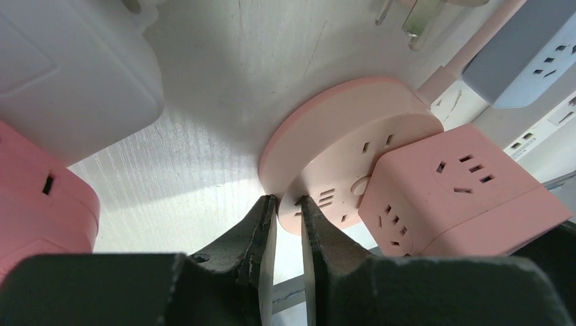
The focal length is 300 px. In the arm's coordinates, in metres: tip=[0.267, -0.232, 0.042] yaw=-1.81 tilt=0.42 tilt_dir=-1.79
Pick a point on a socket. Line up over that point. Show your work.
Socket: pixel (339, 129)
Spot straight below the gripper: (289, 202)
Error right in the picture ≈ 0.022 m
Error up in the picture ≈ 0.044 m
Picture right, in the arm's axes = (cos(yaw), sin(yaw)) = (cos(-1.81), sin(-1.81)) = (-0.237, -0.972)
Picture up, in the arm's axes = (-sin(yaw), cos(yaw)) = (0.972, -0.237)
Move = error right × picture right + error up × picture up = 0.022 × (-0.237, -0.972) + 0.044 × (0.972, -0.237) = (0.038, -0.032) m
Target = tip + move = (0.267, -0.232) + (0.038, -0.032) = (0.305, -0.264) m
Length of the move = √(0.038² + (-0.032)²) = 0.050 m
Already lined up (within 0.02 m)? 0.050 ≥ 0.02, so no
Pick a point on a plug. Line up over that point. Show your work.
Plug: pixel (462, 190)
Spot straight below the gripper: (289, 202)
Error right in the picture ≈ 0.063 m
Error up in the picture ≈ 0.026 m
Picture right, in the arm's axes = (cos(yaw), sin(yaw)) = (cos(-1.81), sin(-1.81)) = (-0.237, -0.972)
Picture up, in the arm's axes = (-sin(yaw), cos(yaw)) = (0.972, -0.237)
Move = error right × picture right + error up × picture up = 0.063 × (-0.237, -0.972) + 0.026 × (0.972, -0.237) = (0.010, -0.067) m
Target = tip + move = (0.267, -0.232) + (0.010, -0.067) = (0.277, -0.299) m
Length of the move = √(0.010² + (-0.067)²) = 0.068 m
Already lined up (within 0.02 m)? 0.068 ≥ 0.02, so no
